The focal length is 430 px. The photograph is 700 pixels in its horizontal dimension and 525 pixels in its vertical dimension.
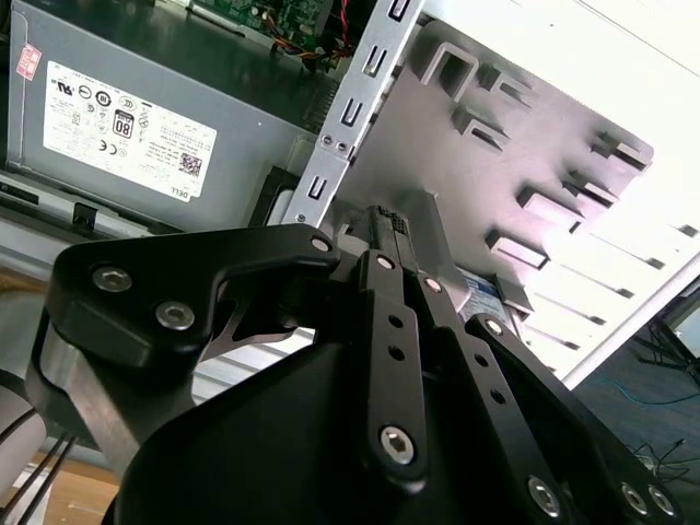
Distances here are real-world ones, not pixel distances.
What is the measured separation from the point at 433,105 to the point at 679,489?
245.8 cm

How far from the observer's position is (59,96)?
19.6cm

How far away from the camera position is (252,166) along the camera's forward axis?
0.21 meters

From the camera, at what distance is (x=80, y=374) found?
75 millimetres

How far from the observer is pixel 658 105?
33.6 cm

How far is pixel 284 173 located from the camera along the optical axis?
8.16 inches

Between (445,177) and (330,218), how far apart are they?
107 millimetres

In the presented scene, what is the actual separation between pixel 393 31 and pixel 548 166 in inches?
9.69

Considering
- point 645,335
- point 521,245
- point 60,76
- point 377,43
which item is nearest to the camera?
point 377,43

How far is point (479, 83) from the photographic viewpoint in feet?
1.07

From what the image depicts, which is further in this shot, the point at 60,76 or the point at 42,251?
the point at 42,251

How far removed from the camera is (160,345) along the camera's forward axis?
0.228ft

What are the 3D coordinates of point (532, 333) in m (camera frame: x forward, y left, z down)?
(0.464, -0.197, 0.079)

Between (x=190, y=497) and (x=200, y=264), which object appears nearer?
(x=190, y=497)

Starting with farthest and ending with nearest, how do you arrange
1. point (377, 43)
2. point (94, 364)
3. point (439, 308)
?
point (377, 43) > point (439, 308) > point (94, 364)

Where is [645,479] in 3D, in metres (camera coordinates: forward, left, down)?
(0.082, -0.057, 0.042)

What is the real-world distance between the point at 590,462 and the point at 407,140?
30.4 centimetres

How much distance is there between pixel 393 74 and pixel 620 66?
17.1 centimetres

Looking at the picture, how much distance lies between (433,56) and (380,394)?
0.27 m

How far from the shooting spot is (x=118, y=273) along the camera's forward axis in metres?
0.08

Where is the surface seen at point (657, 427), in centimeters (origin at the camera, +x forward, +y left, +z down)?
(173.1, -124.9, 67.6)

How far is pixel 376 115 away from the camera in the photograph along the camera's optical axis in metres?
0.35

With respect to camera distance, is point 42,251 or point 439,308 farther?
point 42,251
